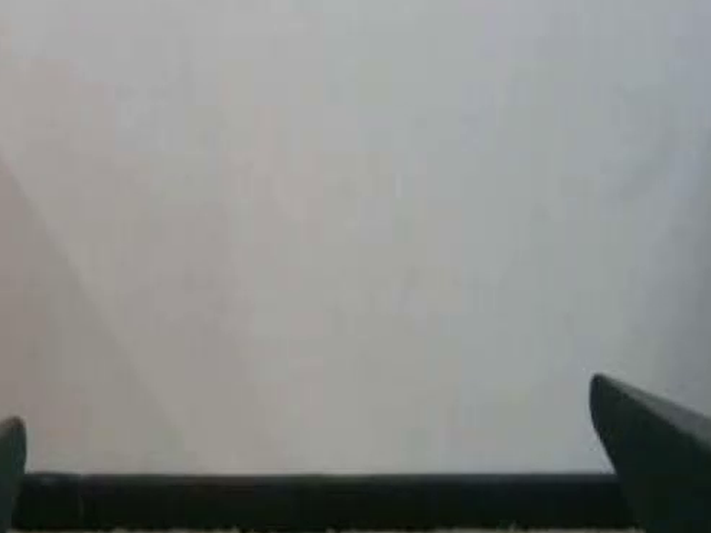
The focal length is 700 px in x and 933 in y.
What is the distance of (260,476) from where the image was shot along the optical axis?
0.752 meters

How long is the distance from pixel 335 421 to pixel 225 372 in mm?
126

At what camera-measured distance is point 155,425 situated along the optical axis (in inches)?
28.17

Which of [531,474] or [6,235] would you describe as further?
[531,474]

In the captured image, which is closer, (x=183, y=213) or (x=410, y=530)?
(x=183, y=213)

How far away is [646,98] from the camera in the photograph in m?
0.712

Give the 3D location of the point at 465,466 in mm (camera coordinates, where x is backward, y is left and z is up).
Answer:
(-794, -119, -168)

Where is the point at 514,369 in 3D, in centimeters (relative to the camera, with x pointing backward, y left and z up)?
(-77.0, -16.5, -8.3)

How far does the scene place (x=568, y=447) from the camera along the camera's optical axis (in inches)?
31.91

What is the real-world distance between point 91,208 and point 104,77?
93 mm

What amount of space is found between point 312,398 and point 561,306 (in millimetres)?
266

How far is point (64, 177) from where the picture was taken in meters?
0.631

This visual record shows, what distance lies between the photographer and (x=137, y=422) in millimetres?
711

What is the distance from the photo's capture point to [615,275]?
0.758m

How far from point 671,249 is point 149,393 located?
0.543 m

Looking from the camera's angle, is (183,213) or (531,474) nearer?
(183,213)

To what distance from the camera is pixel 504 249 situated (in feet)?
2.393

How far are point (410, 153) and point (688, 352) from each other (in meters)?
0.356

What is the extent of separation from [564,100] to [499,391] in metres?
0.232

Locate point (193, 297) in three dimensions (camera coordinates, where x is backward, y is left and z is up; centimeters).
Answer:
(-68.5, 16.1, -2.3)

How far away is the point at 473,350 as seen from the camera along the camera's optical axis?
29.73 inches
